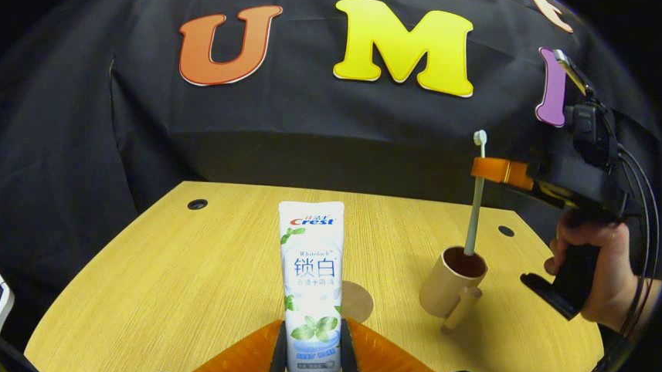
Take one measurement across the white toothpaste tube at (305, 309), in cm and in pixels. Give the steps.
Physical span: about 2.9 cm
Opposite edges: (284, 309), (341, 309)
Span in the image = 341 - 284 = 57 px
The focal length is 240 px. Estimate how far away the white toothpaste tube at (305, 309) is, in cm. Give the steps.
Distance from the camera = focal length * physical span / span in the image = 240 * 2.9 / 57 = 12.2 cm
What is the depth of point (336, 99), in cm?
50.7
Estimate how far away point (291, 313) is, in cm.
11.6
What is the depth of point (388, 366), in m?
0.085
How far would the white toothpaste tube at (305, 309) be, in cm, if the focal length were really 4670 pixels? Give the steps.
Distance from the camera = focal length * physical span / span in the image = 4670 * 2.9 / 57 = 237.6 cm
